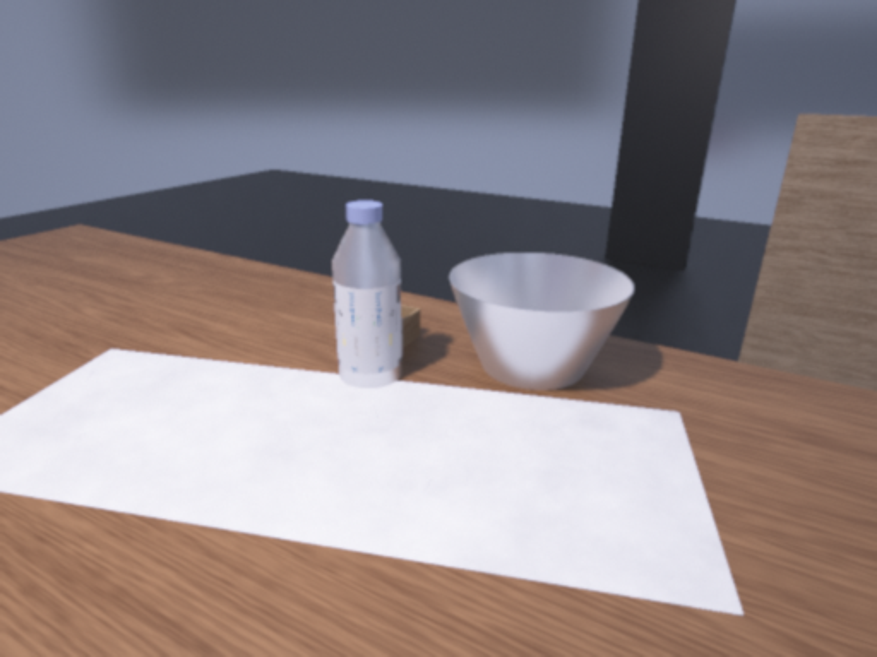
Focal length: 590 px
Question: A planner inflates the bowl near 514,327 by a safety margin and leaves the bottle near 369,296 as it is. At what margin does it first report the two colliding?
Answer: 46 mm

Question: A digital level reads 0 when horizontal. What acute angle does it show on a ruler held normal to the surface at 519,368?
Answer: 22 degrees

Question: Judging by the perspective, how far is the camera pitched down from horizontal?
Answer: 24 degrees

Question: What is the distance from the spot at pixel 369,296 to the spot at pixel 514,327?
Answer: 127 mm

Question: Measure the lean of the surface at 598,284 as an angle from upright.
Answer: 19 degrees

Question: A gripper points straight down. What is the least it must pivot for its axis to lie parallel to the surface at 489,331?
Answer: 21 degrees

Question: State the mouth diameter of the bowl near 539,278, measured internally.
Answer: 167 mm

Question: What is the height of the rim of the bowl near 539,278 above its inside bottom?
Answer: 89 mm

